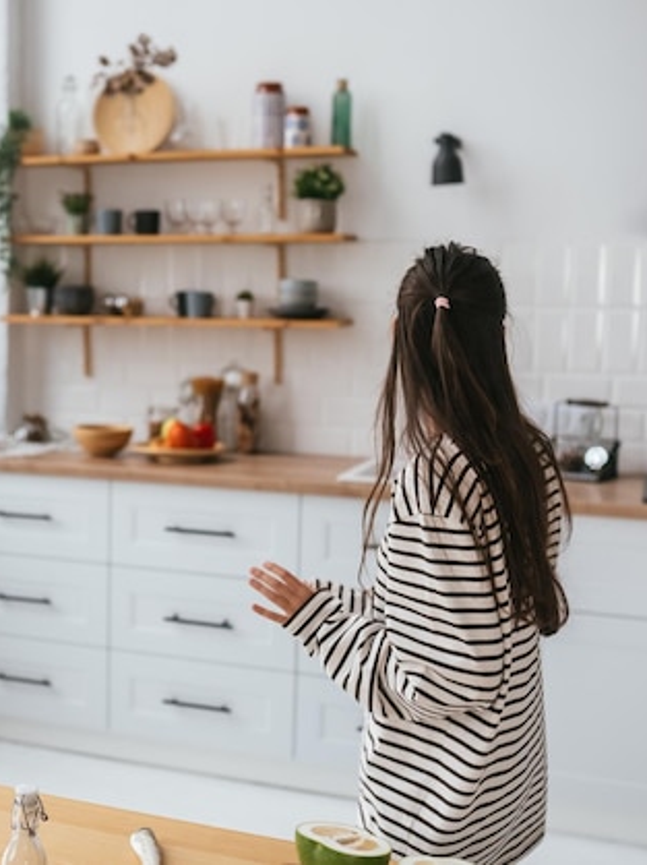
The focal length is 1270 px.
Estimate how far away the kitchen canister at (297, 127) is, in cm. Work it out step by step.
Opposite edges: (297, 105), (297, 147)
True size ≈ 13.7 cm
Size in the image = 147 - 105 = 42 px
Depth = focal length × true size / size in the image = 1270 × 13.7 / 42 = 414.3 cm
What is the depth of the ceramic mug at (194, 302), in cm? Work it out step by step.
Opposite edges: (173, 303), (215, 303)
True size ≈ 14.8 cm
Size in the image = 215 - 173 = 42 px
Depth = focal length × true size / size in the image = 1270 × 14.8 / 42 = 447.5 cm
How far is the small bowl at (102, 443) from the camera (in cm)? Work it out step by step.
Opposite edges: (72, 434), (132, 436)
True size ≈ 20.0 cm
Size in the image = √((132 - 72)² + (436 - 434)²) = 60 px
Depth = focal length × true size / size in the image = 1270 × 20.0 / 60 = 423.3 cm
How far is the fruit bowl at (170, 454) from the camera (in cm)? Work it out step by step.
Opposite edges: (128, 452), (224, 454)
True size ≈ 30.8 cm
Size in the image = √((224 - 128)² + (454 - 452)²) = 96 px
Depth = focal length × true size / size in the image = 1270 × 30.8 / 96 = 407.5 cm
